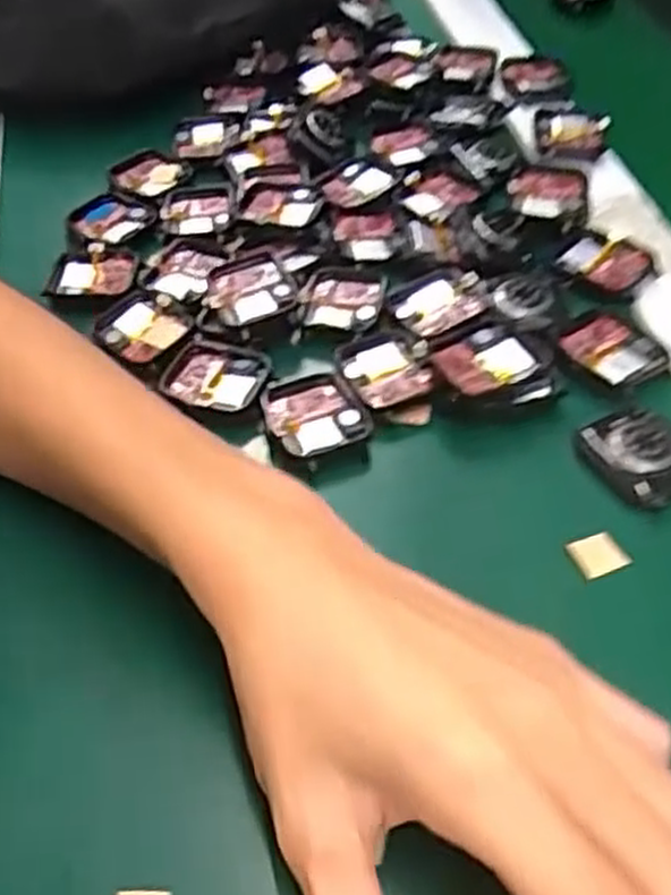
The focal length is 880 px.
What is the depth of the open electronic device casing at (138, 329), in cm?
40.8
